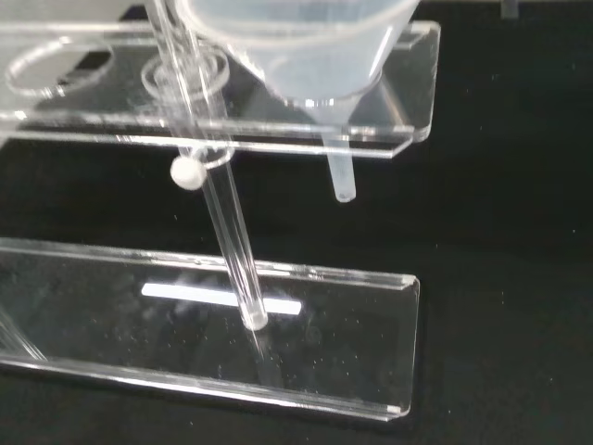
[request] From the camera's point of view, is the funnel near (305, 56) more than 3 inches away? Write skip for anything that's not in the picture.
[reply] Yes.
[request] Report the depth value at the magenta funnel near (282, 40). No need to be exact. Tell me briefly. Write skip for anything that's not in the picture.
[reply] skip
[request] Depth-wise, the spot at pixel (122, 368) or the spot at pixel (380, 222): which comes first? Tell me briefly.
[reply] I'd say the spot at pixel (122, 368).
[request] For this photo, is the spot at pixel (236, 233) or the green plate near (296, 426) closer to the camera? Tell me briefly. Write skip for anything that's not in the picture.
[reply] skip
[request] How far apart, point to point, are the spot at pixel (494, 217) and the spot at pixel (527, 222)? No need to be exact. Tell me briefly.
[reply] ~1 inch
